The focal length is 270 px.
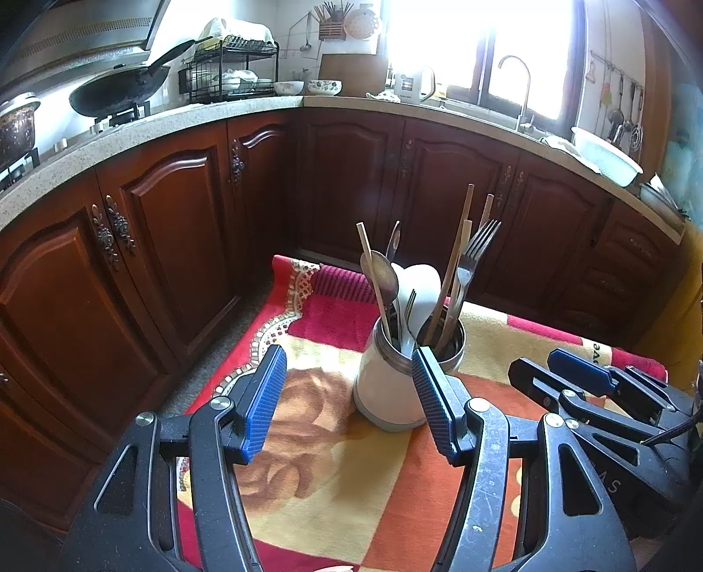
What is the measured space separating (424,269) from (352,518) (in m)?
0.26

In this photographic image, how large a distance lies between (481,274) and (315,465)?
3.248 feet

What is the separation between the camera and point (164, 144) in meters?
0.44

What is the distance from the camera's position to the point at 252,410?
79 mm

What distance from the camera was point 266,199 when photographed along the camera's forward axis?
36.11 inches

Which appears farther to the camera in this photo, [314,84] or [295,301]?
[314,84]

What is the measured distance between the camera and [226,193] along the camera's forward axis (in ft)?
2.33

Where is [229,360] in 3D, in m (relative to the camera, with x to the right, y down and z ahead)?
(-0.160, 0.098, 0.334)

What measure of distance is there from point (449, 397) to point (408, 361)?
0.13 m

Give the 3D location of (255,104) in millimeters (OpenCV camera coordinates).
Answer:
(-270, -540, 633)

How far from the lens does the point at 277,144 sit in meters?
0.85

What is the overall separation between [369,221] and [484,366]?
0.83 metres

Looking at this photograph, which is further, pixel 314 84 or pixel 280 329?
pixel 314 84

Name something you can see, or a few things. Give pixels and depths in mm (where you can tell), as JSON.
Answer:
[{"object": "stone counter", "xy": [198, 117], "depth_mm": 476}, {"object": "white ladle", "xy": [424, 291], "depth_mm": 241}, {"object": "white basin", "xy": [606, 154]}, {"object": "dish rack", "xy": [229, 66]}, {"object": "white utensil holder", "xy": [387, 387], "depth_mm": 231}, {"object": "wok", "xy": [119, 90]}]

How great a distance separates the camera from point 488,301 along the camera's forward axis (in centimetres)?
106.4

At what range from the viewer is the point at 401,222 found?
102.0 cm

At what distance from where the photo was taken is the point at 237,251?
86.1cm

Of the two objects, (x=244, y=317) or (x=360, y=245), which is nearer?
(x=244, y=317)
